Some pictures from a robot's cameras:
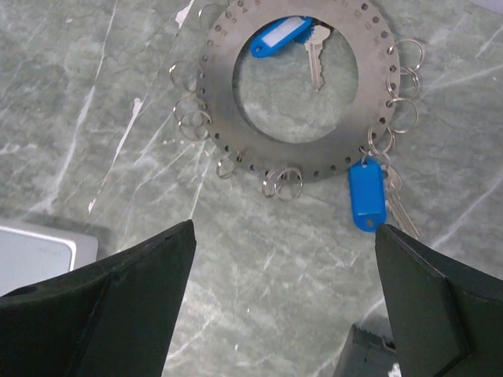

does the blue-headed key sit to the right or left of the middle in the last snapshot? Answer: right
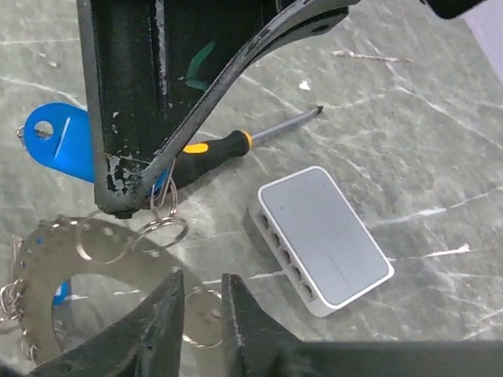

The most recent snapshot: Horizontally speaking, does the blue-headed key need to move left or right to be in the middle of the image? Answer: right
